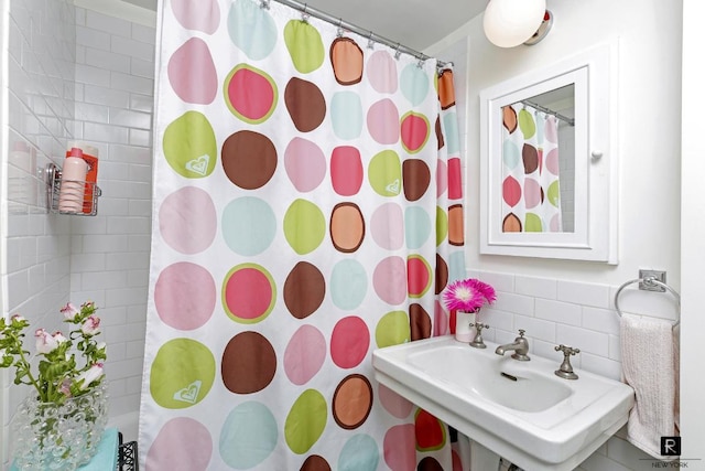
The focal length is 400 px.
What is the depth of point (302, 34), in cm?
121.4
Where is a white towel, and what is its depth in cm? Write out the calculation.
Position in the image: (650, 381)
Edges: (646, 319), (657, 458)
Size in pixels = sqrt((657 - 646)^2 + (458 - 319)^2) = 139 px
Physical size ≈ 34.0 cm
Depth = focal length * physical size / size in pixels = 400 * 34.0 / 139 = 97.8 cm
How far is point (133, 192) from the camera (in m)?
1.568
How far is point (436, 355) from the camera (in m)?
1.298
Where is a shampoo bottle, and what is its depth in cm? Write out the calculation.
Position in the image: (73, 182)
Edges: (69, 212), (77, 148)
Size in pixels = sqrt((77 - 69)^2 + (212 - 148)^2) = 64 px
Physical size ≈ 17.7 cm
Depth = focal length * physical size / size in pixels = 400 * 17.7 / 64 = 110.6 cm
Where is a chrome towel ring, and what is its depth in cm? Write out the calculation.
Position in the image: (650, 284)
Edges: (619, 287), (680, 300)
Size in pixels = sqrt((680 - 619)^2 + (300 - 287)^2) = 62 px
Physical size ≈ 15.7 cm
Depth = focal length * physical size / size in pixels = 400 * 15.7 / 62 = 101.3 cm
